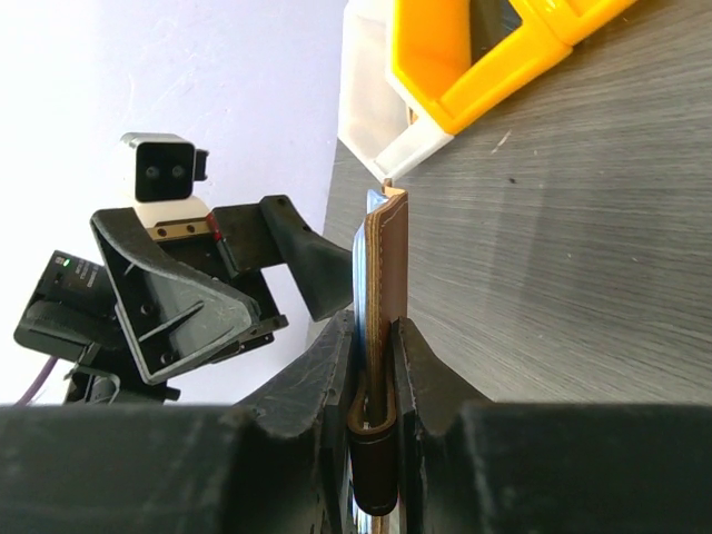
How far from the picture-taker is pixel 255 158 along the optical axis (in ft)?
2.556

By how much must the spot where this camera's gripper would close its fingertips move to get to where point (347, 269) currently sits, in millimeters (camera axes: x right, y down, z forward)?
(-11, -15, 161)

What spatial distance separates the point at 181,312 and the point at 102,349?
0.145 meters

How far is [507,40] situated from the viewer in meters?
0.278

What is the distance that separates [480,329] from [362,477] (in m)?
0.263

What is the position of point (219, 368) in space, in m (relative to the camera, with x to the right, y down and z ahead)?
(-0.232, 0.174, 0.834)

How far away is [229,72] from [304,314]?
16.17 inches

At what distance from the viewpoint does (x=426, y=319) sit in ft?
1.397

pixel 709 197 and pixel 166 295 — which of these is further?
pixel 166 295

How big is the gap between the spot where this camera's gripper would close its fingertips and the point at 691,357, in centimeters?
15.3

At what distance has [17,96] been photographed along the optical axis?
0.666m

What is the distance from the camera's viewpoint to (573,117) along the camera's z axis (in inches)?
11.17

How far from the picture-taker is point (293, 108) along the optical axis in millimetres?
781

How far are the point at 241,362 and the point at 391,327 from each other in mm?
762

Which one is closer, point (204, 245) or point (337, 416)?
point (337, 416)

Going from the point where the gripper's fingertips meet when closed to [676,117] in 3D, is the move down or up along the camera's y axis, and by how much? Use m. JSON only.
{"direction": "up", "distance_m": 0.089}

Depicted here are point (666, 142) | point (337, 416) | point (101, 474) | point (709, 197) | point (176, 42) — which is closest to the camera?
point (101, 474)

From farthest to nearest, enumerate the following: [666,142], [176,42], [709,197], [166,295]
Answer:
1. [176,42]
2. [166,295]
3. [666,142]
4. [709,197]

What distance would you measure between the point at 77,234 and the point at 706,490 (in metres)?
0.815

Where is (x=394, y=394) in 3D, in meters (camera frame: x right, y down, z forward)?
(0.009, 0.030, 0.113)

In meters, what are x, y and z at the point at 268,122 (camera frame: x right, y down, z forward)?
(-0.138, -0.229, 0.775)

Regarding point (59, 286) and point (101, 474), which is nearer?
point (101, 474)

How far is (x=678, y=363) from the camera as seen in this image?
0.680 ft

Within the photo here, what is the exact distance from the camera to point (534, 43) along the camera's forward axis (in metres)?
0.264

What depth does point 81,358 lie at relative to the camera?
35.1 centimetres

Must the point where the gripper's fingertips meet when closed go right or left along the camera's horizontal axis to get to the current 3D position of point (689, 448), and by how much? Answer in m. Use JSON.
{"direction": "right", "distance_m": 0.017}

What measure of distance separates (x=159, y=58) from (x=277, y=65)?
0.557 feet
